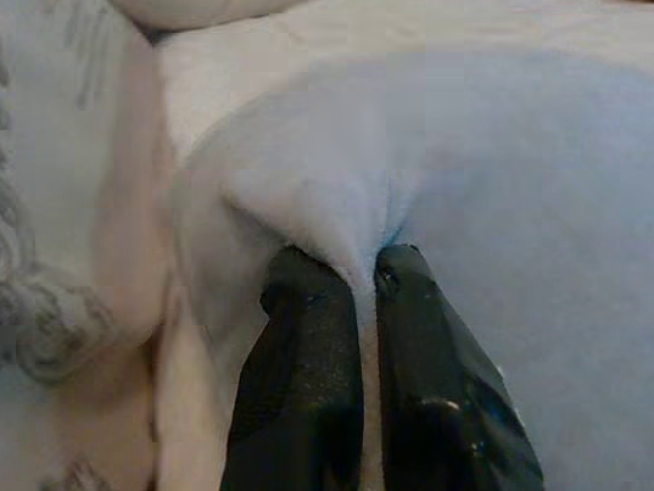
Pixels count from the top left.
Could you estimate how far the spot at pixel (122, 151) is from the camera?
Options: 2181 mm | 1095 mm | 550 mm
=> 550 mm
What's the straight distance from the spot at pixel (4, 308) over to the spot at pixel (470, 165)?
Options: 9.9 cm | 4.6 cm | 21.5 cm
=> 21.5 cm
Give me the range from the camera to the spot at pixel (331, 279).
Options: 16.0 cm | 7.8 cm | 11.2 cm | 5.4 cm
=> 7.8 cm
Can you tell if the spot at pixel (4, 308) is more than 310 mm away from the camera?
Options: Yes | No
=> No
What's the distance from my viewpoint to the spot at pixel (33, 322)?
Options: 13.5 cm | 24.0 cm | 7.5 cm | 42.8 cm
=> 24.0 cm
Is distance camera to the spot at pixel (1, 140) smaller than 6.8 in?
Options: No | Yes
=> No
